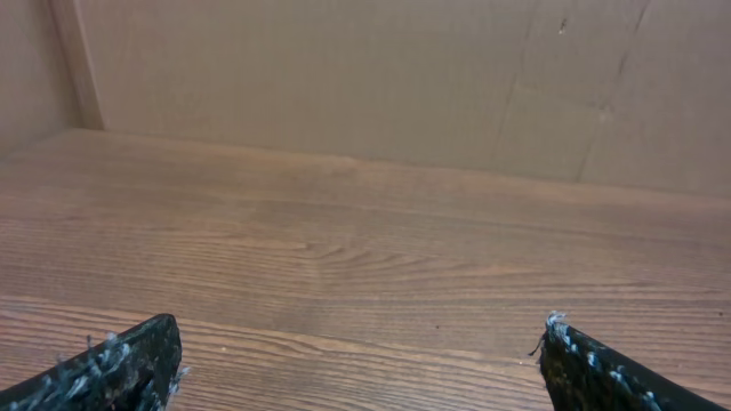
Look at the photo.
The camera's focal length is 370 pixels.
Query: Depth estimate for the surface at [234, 210], please. Use cm. Digits only.
Result: 45.4
Query: Does the surface at [358, 90] sit beyond the 40 cm mark from the camera?
Result: yep
Query: What depth would a depth sensor at the camera report for the surface at [567, 291], in cm? Digits only.
Result: 37.2
Query: how far away is the surface at [496, 279] from the camera in this shot
Use cm. Digits only.
Result: 37.9
